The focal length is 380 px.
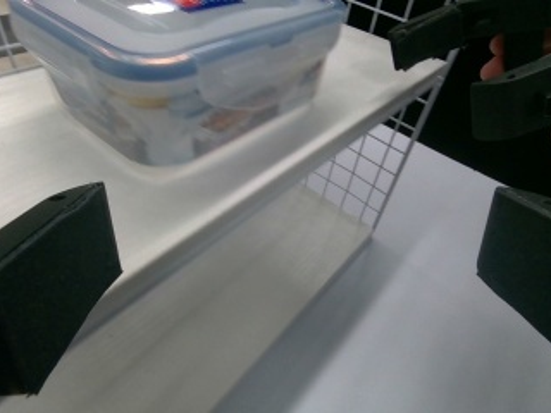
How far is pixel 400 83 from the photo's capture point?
23.8cm

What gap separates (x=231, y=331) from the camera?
302 millimetres

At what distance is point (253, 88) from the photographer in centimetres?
15.1

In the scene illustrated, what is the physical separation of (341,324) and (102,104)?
277mm

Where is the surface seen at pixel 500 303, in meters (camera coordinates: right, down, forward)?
(0.225, 0.097, 0.374)

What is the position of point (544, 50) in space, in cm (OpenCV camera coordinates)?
(14.0, -8.1, 19.4)

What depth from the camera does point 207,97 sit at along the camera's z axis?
13.3cm

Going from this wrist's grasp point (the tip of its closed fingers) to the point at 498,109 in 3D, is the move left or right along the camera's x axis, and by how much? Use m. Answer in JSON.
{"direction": "right", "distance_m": 0.068}

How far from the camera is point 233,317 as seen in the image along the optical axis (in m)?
0.311

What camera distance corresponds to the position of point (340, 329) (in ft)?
1.091

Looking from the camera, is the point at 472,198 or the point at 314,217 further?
the point at 472,198

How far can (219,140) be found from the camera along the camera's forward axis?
15.5cm

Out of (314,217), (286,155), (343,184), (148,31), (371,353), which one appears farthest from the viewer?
(343,184)

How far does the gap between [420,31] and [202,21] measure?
13.7 centimetres

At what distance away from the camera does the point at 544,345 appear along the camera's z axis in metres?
0.347

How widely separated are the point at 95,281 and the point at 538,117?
0.483 feet

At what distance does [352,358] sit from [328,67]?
0.232 metres

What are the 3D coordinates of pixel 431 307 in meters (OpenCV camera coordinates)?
(0.151, 0.098, 0.362)

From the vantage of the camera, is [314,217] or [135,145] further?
[314,217]

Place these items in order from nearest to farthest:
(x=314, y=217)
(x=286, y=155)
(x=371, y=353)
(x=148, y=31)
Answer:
(x=148, y=31)
(x=286, y=155)
(x=371, y=353)
(x=314, y=217)

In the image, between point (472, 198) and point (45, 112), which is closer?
point (45, 112)

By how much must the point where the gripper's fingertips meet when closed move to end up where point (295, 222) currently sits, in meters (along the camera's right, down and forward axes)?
(0.012, 0.015, 0.285)

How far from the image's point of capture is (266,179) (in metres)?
0.153

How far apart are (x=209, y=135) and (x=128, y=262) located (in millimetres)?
59

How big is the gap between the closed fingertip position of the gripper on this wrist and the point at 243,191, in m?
0.041

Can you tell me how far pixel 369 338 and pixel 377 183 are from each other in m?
0.221

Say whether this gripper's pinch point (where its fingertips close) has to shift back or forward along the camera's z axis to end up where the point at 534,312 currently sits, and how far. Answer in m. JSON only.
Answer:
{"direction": "back", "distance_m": 0.042}
